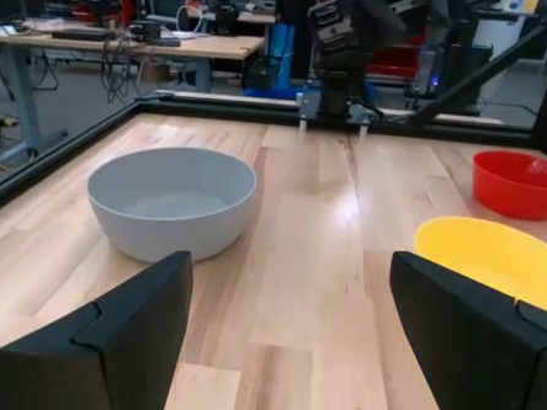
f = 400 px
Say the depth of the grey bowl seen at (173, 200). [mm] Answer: 442 millimetres.
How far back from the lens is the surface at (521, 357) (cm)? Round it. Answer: 6 centimetres.
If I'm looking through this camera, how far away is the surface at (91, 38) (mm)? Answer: 1992 millimetres.
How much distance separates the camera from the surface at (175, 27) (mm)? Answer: 2749 millimetres.
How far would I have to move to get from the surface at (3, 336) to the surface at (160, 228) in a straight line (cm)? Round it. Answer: 13 centimetres.
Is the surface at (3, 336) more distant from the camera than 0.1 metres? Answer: Yes.
